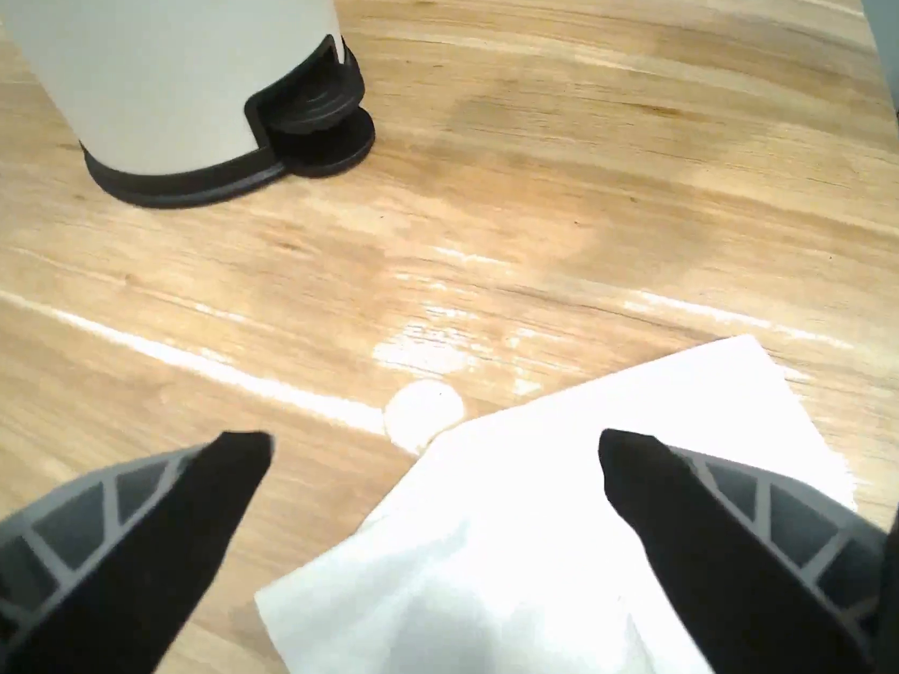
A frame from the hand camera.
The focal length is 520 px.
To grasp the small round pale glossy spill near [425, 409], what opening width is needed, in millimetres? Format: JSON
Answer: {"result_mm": 33}
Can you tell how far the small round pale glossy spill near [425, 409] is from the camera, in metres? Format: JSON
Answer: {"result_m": 0.212}
